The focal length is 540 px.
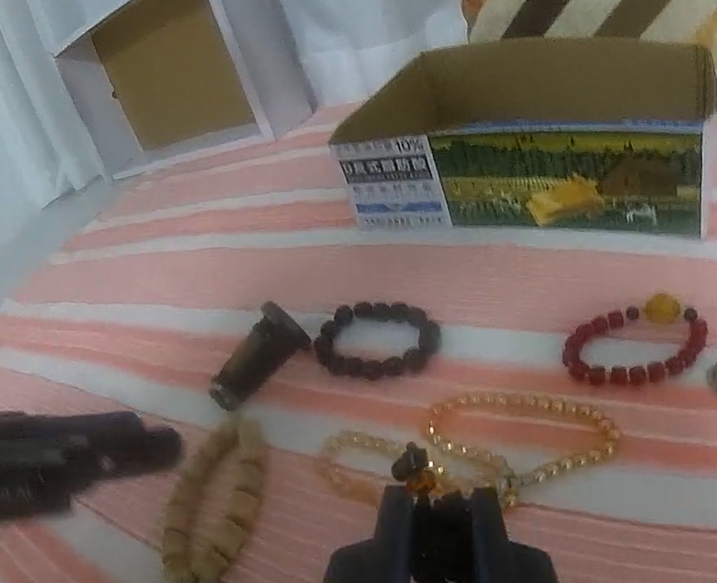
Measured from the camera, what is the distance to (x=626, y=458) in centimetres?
20.1

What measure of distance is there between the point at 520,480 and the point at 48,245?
0.89 meters

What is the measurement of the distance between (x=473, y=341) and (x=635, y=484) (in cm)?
12.5

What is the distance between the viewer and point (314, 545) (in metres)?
0.22

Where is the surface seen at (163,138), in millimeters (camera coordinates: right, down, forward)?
(-393, -309, 984)

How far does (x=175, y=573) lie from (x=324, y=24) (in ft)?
2.36

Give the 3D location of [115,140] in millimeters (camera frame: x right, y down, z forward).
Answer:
(-504, -317, 988)

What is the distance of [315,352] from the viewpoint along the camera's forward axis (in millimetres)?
325

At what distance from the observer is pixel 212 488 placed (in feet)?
0.87

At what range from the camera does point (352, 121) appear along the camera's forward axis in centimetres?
43.0

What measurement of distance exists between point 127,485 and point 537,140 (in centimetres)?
33.0

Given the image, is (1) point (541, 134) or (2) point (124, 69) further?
(2) point (124, 69)

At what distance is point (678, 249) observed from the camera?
29.6 centimetres

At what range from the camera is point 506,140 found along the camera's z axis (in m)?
0.32

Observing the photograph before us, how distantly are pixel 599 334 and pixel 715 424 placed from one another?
83 mm

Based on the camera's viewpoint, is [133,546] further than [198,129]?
No

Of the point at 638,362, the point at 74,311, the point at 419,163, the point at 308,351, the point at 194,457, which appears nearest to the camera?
the point at 638,362

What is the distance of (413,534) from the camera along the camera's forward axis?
9.2 centimetres

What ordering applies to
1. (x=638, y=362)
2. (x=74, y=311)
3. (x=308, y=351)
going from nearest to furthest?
(x=638, y=362) < (x=308, y=351) < (x=74, y=311)

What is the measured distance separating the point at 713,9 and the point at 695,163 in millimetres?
306

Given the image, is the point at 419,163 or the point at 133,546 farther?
the point at 419,163

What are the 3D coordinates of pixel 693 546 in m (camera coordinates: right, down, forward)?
(0.127, 0.096, 0.157)

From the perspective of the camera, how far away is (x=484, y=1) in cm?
53.5
